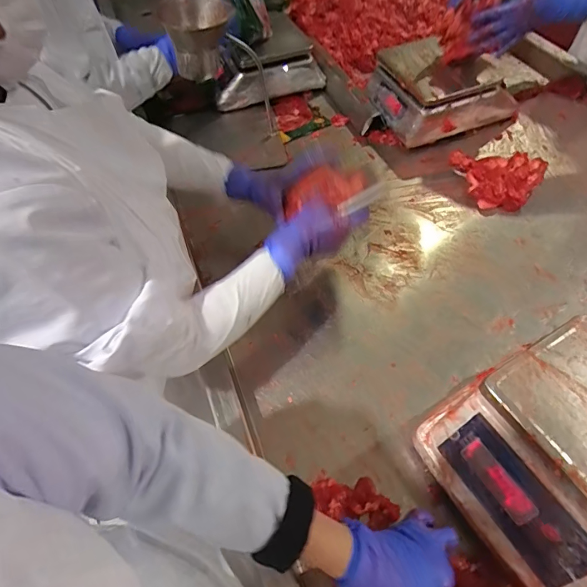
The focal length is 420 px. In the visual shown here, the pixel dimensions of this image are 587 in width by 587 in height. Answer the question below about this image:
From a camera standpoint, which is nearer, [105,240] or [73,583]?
[73,583]

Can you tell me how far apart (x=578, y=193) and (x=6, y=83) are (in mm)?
916

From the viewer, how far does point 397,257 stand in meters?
0.735

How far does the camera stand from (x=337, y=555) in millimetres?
370

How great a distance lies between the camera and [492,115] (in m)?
0.894

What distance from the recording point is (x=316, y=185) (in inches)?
24.66

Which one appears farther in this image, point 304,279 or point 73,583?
point 304,279

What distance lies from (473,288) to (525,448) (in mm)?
338

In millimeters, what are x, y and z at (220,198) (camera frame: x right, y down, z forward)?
(-131, -172, 753)

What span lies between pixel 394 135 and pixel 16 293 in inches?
31.71

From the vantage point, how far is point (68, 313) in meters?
0.384

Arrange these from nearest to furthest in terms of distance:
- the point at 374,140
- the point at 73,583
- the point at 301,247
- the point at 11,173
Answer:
1. the point at 73,583
2. the point at 11,173
3. the point at 301,247
4. the point at 374,140

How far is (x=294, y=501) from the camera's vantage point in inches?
15.51

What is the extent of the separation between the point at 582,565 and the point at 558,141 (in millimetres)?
813

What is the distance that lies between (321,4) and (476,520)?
1264 mm

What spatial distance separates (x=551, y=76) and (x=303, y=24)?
63.8cm

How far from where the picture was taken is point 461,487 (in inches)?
18.68

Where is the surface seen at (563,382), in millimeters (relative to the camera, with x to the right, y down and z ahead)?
(284, 94, 437)

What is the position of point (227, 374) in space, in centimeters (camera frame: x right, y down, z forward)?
(-9.8, 12.1, 62.1)

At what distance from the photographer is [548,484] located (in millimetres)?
408

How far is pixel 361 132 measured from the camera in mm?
935

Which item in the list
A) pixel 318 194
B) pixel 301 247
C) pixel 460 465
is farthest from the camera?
pixel 318 194

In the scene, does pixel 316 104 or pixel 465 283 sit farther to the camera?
pixel 316 104
